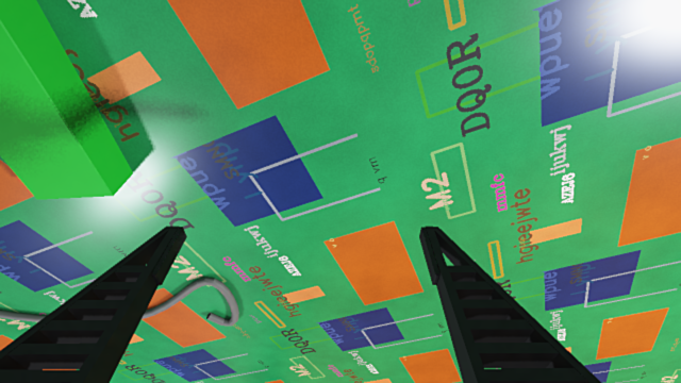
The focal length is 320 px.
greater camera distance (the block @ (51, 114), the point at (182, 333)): The point at (182, 333)
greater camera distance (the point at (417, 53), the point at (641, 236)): The point at (641, 236)
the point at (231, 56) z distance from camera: 129 mm
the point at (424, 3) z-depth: 118 mm
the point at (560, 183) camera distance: 170 mm
